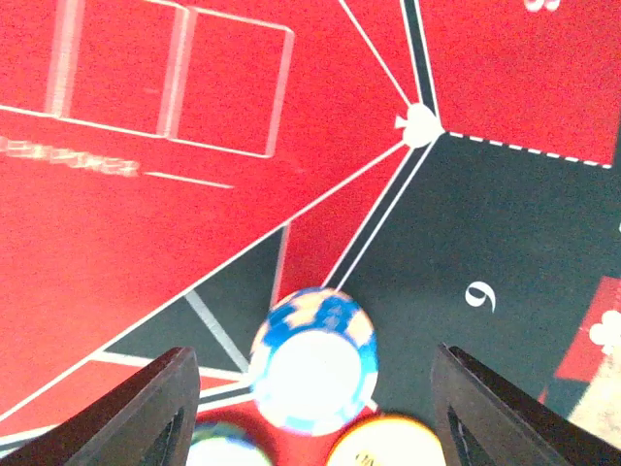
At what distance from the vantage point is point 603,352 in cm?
14.7

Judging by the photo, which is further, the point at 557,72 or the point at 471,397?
the point at 557,72

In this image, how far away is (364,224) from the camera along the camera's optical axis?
13.7 centimetres

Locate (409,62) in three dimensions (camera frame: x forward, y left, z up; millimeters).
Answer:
(134, -36, 61)

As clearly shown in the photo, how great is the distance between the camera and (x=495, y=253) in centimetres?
14.1

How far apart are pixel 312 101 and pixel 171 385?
10.0 cm

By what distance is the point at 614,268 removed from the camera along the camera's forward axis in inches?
5.71

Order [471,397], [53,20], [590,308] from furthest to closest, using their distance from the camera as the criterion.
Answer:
1. [590,308]
2. [53,20]
3. [471,397]

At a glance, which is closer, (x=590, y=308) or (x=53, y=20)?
(x=53, y=20)

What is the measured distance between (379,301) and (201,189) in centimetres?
7.6

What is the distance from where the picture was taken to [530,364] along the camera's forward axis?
0.477 ft

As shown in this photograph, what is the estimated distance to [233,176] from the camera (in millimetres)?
133

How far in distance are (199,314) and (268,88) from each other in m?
0.083

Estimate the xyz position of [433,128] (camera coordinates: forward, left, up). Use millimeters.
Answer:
(136, -45, 38)

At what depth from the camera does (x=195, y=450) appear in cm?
13.4

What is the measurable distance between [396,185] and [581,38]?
88mm

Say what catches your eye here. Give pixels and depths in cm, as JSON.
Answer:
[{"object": "orange disc", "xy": [388, 443], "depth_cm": 14.0}, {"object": "blue-and-white chip", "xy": [315, 359], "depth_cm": 11.8}]

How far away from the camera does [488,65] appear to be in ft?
0.446
